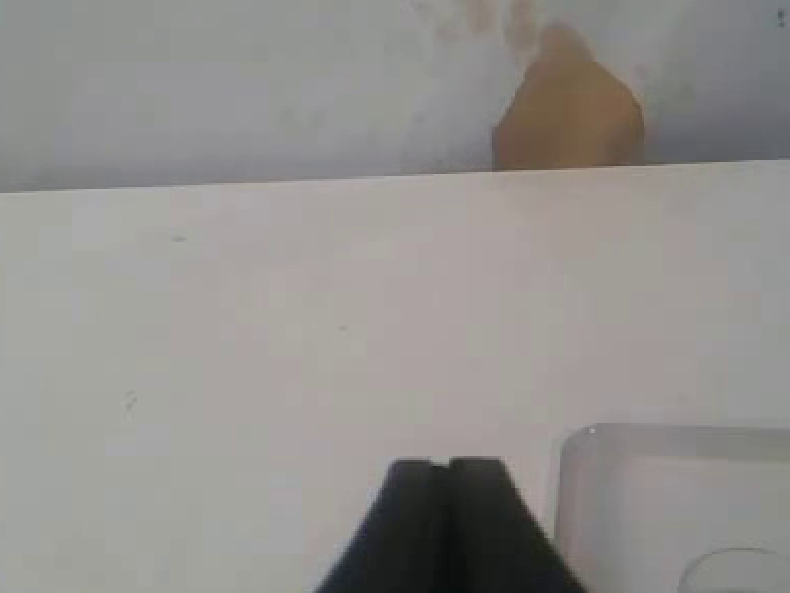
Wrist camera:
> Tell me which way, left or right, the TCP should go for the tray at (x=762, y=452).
right
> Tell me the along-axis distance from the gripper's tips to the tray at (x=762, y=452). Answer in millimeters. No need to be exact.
267
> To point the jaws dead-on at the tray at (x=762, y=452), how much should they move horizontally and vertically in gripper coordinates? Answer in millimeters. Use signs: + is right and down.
[138, 158]
